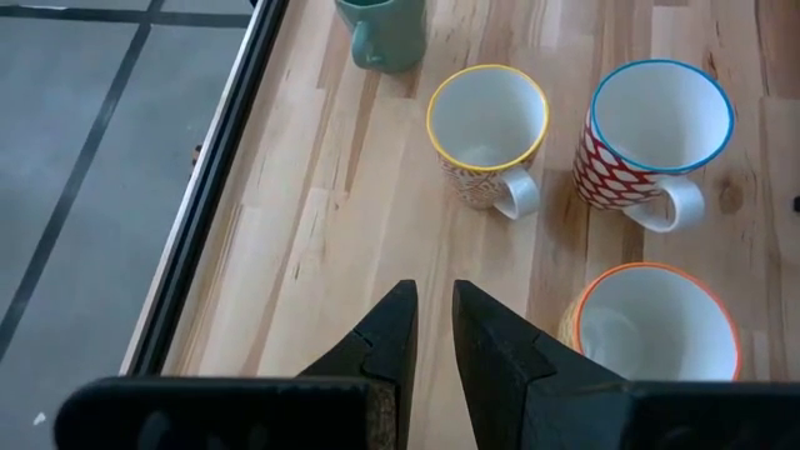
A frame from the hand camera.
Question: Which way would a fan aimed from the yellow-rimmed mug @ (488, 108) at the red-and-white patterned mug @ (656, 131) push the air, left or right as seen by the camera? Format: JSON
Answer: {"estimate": "right"}

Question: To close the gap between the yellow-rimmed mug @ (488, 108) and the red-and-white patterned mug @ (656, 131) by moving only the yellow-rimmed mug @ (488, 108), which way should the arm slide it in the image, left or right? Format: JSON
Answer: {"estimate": "right"}

